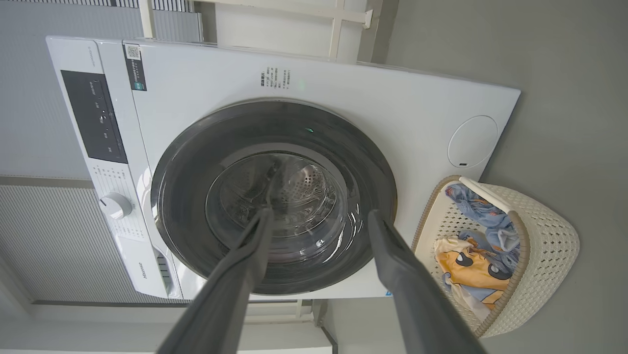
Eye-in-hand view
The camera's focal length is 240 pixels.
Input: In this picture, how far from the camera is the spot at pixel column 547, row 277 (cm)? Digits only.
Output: 34.2
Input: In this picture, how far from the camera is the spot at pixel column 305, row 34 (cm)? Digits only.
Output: 114.2
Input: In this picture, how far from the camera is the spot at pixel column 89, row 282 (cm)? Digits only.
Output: 155.1
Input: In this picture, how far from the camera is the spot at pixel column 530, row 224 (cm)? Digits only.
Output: 33.6
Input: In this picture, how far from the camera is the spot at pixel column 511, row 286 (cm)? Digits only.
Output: 32.9
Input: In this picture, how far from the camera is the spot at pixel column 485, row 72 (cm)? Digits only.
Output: 55.2
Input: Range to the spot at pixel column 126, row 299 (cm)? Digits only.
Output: 165.5
